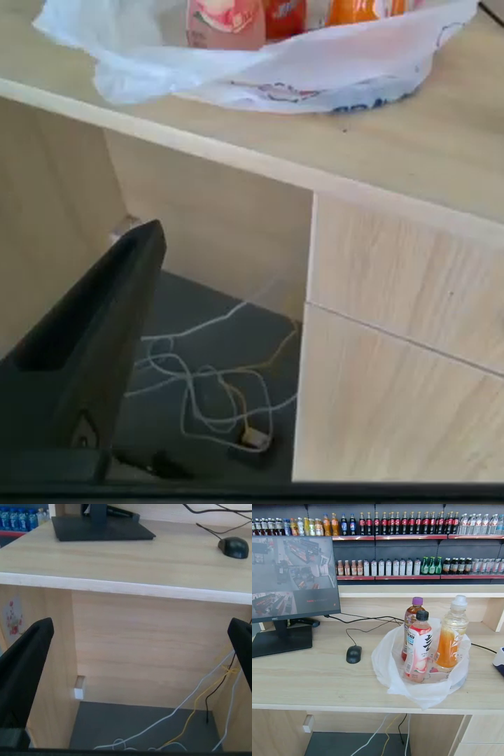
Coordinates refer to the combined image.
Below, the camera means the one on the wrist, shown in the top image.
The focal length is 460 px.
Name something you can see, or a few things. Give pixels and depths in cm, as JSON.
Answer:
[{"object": "bag", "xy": [272, 63], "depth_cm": 32.4}]

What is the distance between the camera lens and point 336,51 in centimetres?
33.4

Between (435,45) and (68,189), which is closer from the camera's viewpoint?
(435,45)

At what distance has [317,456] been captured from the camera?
700 mm

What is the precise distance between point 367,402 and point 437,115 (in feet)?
1.069

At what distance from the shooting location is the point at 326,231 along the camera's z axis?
344 millimetres

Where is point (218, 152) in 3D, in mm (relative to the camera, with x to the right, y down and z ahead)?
(-23, -72, 338)

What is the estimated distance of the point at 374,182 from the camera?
0.298 meters

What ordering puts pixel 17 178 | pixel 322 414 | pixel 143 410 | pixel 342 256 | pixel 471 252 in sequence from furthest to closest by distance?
1. pixel 143 410
2. pixel 17 178
3. pixel 322 414
4. pixel 342 256
5. pixel 471 252

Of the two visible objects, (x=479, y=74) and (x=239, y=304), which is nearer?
(x=479, y=74)

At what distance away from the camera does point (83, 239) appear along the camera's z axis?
1300 mm

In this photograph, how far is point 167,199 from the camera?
1.270m

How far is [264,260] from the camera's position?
1.207 meters

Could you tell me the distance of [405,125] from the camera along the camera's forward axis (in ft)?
1.122

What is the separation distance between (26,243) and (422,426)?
3.259 ft

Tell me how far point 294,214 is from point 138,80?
0.763 meters

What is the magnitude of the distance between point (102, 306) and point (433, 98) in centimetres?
35.3

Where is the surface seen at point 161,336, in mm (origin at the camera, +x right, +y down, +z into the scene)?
(-253, 243, 1358)
